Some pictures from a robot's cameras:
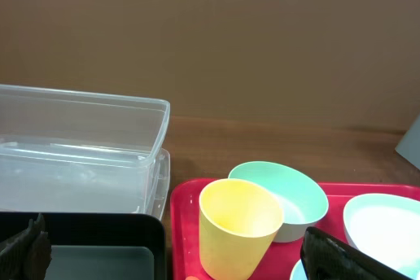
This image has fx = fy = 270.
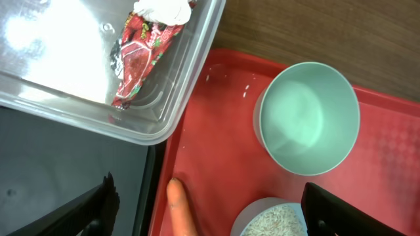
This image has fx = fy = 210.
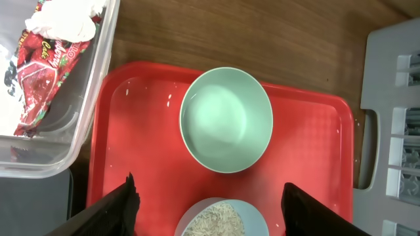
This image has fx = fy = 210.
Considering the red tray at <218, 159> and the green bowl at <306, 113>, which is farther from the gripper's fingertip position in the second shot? The green bowl.
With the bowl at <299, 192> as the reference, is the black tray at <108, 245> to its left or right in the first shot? Left.
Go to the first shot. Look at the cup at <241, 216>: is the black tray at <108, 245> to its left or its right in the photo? Left.
